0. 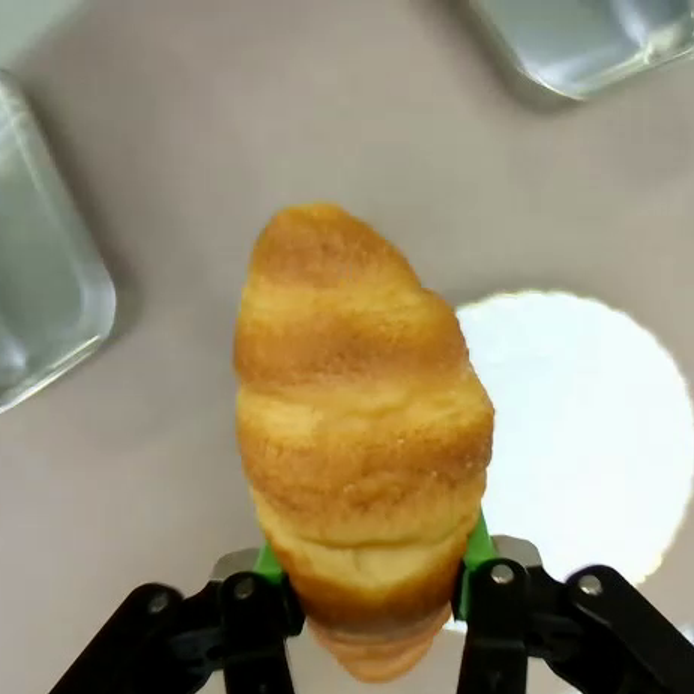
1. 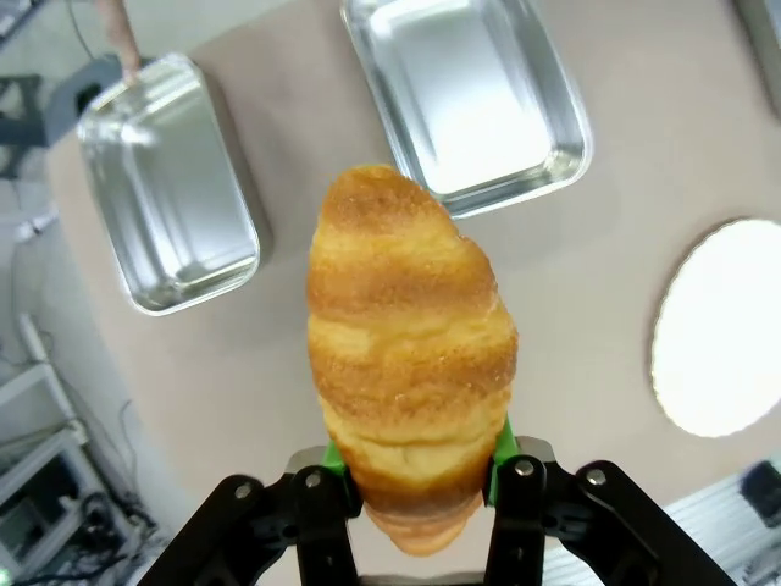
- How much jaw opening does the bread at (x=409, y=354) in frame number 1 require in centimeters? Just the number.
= 5.4
